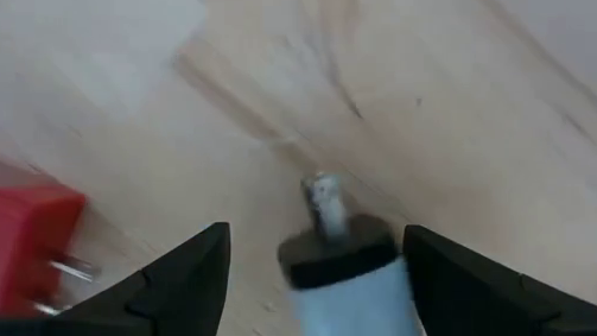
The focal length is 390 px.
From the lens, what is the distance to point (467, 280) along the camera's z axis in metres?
0.076

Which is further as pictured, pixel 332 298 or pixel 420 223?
pixel 420 223

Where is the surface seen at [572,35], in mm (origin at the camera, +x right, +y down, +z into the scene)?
(77, -38, 113)

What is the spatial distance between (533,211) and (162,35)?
4.77 inches

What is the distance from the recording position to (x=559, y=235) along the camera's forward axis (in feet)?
0.383

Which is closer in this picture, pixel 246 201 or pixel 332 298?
pixel 332 298

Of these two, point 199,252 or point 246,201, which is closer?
point 199,252

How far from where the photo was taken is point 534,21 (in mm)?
112

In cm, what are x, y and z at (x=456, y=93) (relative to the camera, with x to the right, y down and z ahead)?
(4.5, -2.2, 11.4)

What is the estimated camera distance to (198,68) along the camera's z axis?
11.3 centimetres

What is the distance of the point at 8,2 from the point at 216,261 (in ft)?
0.332

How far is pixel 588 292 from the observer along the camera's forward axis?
0.118 m

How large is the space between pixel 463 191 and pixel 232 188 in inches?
2.70

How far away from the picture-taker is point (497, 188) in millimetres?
116

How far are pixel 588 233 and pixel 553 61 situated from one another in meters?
0.051

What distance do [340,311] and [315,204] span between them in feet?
0.098

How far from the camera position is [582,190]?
0.380 feet

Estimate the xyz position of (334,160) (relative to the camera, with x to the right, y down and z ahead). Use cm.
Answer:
(1.0, -0.2, 11.5)

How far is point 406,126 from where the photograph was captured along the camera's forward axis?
0.376ft

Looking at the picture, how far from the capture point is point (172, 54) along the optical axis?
0.371ft

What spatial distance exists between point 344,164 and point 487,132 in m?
0.042
